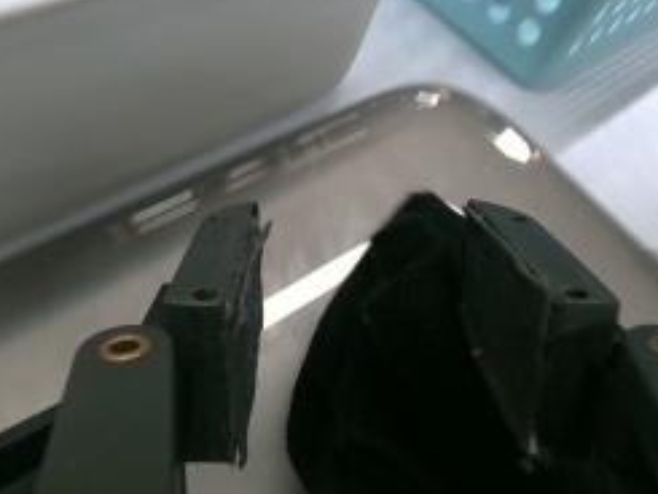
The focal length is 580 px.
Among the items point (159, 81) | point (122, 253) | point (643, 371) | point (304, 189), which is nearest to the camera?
point (643, 371)

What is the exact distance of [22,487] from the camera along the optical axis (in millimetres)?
61

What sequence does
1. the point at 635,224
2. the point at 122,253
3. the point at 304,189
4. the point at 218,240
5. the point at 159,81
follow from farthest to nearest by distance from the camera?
1. the point at 635,224
2. the point at 304,189
3. the point at 122,253
4. the point at 159,81
5. the point at 218,240

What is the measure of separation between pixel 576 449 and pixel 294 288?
0.315 ft

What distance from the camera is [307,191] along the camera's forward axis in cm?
18.4

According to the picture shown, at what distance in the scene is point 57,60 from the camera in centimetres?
10.7

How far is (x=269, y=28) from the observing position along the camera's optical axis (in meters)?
0.145

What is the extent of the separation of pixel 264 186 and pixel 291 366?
60mm

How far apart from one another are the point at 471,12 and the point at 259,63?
12.0 centimetres

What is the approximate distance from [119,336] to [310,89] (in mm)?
136

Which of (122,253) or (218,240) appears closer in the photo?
(218,240)

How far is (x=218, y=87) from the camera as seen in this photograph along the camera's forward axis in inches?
5.96

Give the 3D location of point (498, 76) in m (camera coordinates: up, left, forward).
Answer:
(0.070, -0.069, 0.238)

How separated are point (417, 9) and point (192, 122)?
0.457 feet

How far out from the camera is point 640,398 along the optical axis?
0.210 feet

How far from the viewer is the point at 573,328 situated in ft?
0.243

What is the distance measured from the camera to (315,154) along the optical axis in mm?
192

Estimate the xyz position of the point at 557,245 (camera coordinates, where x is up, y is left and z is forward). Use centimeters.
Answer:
(0.0, -3.3, 8.6)

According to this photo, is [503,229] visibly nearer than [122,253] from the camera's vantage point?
Yes

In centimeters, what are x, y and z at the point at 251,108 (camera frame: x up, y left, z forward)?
(4.2, 2.3, 17.2)

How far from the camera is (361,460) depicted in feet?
0.393

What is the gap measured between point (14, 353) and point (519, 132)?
0.181 m

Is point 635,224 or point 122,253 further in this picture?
point 635,224
